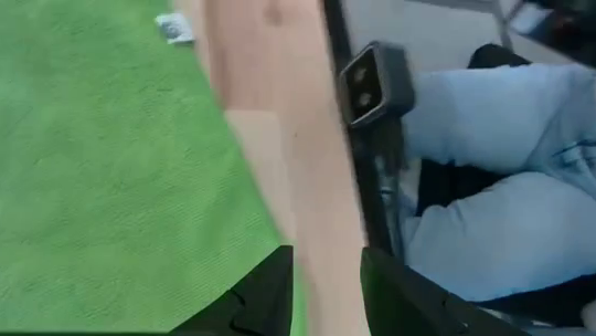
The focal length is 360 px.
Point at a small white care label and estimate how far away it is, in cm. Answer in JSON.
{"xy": [173, 23], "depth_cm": 23.1}
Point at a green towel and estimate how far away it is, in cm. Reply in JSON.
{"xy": [110, 226], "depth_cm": 19.5}
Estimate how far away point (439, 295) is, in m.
0.074
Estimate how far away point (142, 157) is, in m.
0.208
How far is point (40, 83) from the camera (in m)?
0.196
